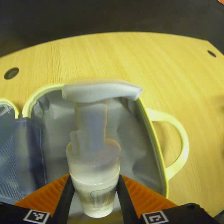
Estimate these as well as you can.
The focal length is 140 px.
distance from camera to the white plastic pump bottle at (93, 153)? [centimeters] about 10.1 cm
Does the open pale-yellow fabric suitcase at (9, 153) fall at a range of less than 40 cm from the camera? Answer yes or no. yes
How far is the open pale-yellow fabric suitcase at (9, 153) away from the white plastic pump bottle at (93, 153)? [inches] about 8.9 in
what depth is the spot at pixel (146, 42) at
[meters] about 0.490 m
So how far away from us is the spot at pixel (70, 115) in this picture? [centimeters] about 30.8 cm
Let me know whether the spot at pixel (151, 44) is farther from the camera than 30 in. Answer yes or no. no
